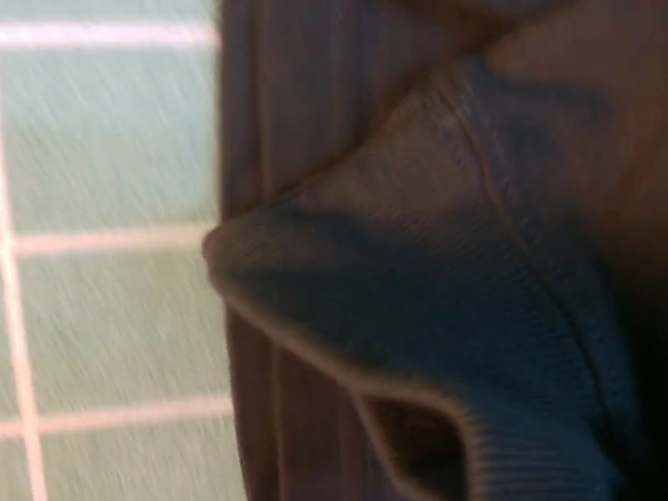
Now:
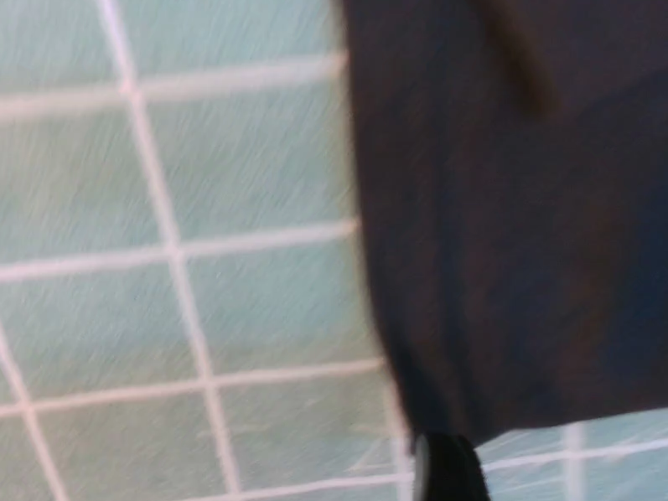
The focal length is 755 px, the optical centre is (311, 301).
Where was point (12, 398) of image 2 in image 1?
out of view
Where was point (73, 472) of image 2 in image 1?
out of view
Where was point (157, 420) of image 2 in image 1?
out of view
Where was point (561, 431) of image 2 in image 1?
out of view
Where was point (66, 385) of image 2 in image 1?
out of view
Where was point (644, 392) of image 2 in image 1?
out of view
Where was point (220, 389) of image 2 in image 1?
out of view
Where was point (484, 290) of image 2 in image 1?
out of view
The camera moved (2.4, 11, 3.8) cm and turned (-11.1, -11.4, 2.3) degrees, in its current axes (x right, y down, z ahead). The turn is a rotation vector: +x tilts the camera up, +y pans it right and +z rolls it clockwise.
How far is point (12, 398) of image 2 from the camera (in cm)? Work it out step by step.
In image 1: out of view, so can't triangulate
Estimated depth ≈ 19.9 cm
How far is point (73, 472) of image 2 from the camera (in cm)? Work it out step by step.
In image 1: out of view, so can't triangulate
Estimated depth ≈ 21.1 cm
